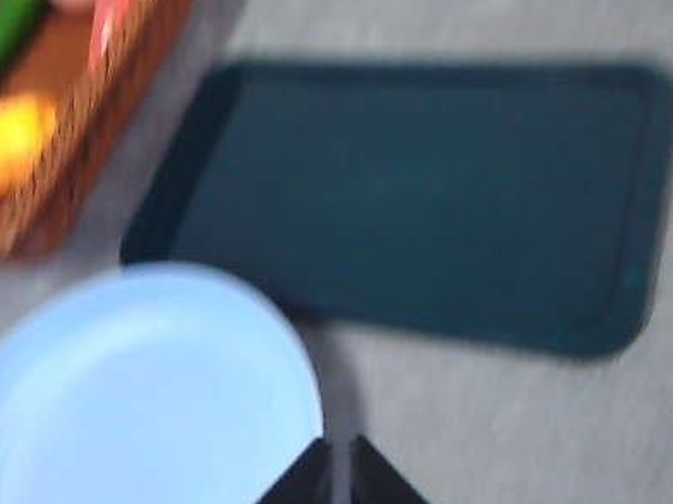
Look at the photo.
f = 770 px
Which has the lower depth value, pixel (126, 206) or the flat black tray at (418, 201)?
flat black tray at (418, 201)
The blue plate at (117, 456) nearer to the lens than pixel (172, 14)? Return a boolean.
true
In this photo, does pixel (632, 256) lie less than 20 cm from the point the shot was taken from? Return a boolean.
false
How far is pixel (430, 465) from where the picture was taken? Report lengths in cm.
31.3
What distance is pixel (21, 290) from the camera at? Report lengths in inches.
17.3
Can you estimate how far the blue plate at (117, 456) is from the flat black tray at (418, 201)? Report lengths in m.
0.188
